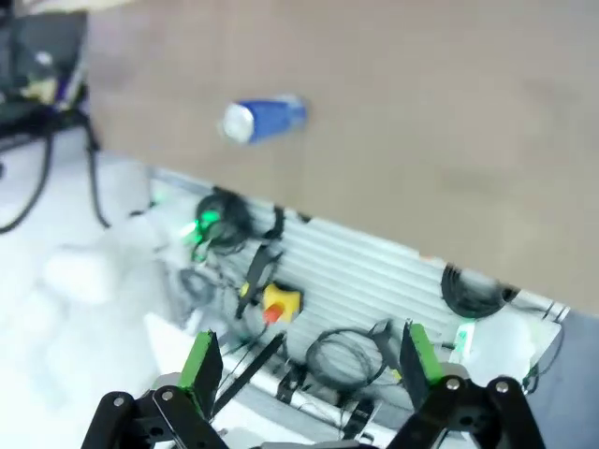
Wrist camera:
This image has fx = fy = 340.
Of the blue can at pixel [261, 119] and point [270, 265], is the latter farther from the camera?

Yes.

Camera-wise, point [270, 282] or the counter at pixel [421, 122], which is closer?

counter at pixel [421, 122]

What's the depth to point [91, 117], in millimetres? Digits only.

678

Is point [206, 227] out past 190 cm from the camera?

No.

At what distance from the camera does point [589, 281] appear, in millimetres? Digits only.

357

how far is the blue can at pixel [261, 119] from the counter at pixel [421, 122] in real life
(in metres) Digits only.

0.198

